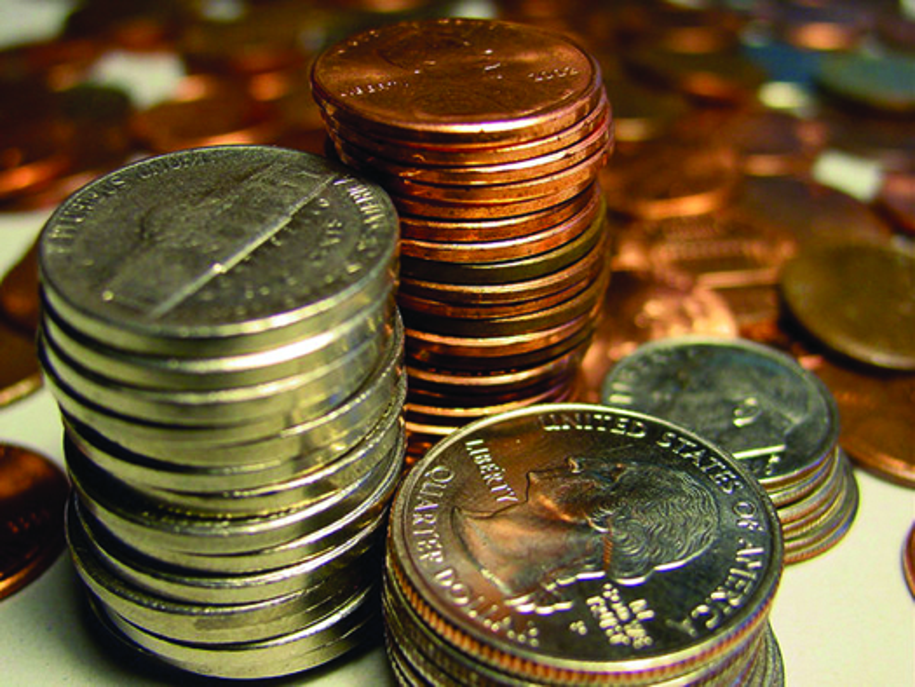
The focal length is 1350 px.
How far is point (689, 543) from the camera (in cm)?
8.3
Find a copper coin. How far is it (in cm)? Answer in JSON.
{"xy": [459, 82], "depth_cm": 9.0}
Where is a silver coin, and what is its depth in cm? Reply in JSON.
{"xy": [586, 544], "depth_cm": 8.3}
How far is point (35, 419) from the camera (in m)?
0.113
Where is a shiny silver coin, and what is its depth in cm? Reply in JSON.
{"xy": [216, 251], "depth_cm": 7.9}
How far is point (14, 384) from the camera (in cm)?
11.4
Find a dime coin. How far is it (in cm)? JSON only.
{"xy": [732, 401], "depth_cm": 10.5}
